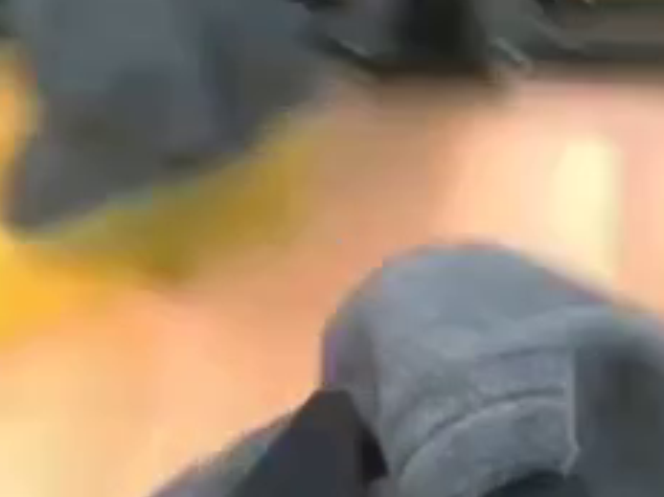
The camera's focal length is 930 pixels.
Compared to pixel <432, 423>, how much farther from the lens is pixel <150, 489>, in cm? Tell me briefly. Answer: Pixel <150, 489> sits deeper in the scene than pixel <432, 423>, by 37.8 centimeters.
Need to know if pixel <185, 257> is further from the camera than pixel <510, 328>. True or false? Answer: True.
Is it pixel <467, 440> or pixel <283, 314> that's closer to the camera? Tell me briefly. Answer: From the camera's viewpoint, the closer of pixel <467, 440> and pixel <283, 314> is pixel <467, 440>.
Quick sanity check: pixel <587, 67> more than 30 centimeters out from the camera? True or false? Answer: True.
